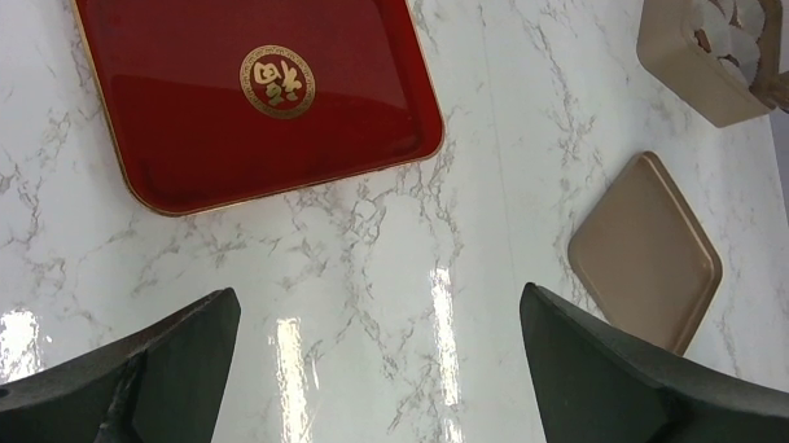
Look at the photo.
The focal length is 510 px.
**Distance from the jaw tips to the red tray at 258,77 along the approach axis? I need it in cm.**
23.5cm

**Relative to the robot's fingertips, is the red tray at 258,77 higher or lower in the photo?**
higher

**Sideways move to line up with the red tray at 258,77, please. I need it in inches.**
3.4in to the left

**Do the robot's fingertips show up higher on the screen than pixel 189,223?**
no

